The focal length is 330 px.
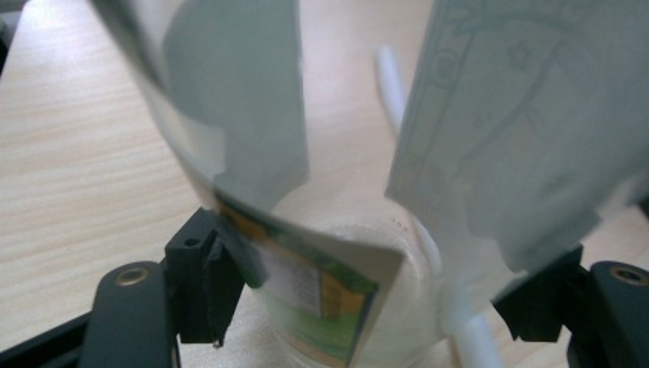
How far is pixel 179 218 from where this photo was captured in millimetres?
148

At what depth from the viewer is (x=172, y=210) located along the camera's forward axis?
0.495ft

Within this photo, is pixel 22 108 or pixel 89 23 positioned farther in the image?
pixel 89 23

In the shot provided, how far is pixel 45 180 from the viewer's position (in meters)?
0.16

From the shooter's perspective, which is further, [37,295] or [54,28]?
[54,28]

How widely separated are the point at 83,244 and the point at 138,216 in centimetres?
2.3

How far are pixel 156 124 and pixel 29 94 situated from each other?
9.1cm

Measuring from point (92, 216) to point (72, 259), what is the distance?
0.02 metres

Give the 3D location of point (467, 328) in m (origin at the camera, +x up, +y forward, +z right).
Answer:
(-0.043, 0.098, 0.043)

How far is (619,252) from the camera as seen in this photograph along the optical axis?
143mm

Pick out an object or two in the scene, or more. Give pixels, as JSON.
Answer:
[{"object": "bottle", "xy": [322, 276]}]

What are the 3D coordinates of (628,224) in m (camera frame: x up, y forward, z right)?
(-0.019, 0.152, 0.141)

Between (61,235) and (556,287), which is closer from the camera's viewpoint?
(556,287)

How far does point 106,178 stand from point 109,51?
120 millimetres

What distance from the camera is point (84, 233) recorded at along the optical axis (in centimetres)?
14.2

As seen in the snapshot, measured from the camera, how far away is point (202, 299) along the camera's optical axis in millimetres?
68

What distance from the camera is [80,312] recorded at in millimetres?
122

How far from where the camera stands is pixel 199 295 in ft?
0.22
